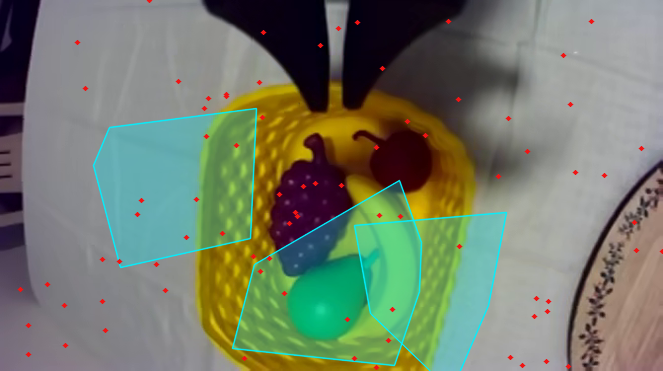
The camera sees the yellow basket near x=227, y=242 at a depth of 29.6 centimeters.
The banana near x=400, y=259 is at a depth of 28.3 centimeters.
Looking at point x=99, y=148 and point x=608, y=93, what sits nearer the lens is point x=608, y=93.
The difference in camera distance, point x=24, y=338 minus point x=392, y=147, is 20.4 centimeters.
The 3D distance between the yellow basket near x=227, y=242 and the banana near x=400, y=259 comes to 13.5 centimeters.
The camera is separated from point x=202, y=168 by 25.3 centimeters.
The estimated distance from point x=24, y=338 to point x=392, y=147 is 66.3 centimeters.
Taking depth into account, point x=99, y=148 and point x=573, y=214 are 52.2 centimeters apart.
